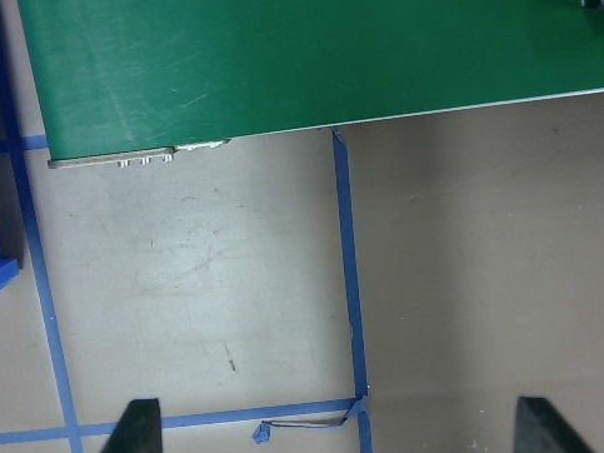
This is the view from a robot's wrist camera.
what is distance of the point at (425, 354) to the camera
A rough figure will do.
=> 474 millimetres
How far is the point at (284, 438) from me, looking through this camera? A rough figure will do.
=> 490 millimetres
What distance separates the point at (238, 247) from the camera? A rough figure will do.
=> 449 millimetres
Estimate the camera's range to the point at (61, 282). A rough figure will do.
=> 454 millimetres
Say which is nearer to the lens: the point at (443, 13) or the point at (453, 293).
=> the point at (443, 13)
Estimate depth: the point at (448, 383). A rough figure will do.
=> 481 millimetres
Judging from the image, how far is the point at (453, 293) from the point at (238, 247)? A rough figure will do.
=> 173 millimetres
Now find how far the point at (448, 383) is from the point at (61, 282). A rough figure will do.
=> 319 millimetres
